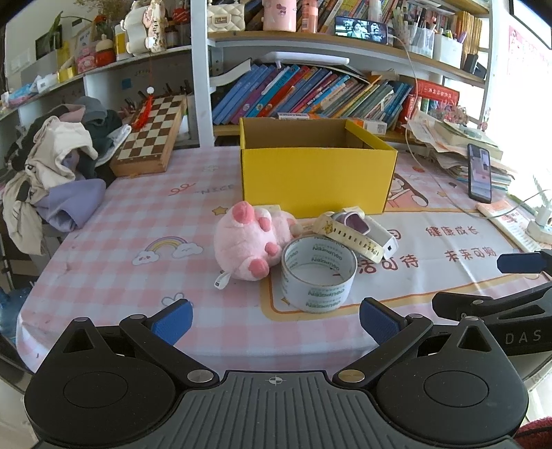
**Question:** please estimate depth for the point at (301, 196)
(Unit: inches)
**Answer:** Approximately 15.0 inches.

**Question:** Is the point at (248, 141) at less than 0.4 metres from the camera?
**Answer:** No.

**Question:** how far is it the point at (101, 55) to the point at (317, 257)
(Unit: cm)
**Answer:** Approximately 85.3 centimetres.

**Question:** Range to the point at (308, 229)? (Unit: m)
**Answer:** Approximately 0.357 metres.

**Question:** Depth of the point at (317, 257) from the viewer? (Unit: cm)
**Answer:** Approximately 32.3 centimetres.

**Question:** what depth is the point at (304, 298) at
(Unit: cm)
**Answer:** Approximately 25.9 centimetres.

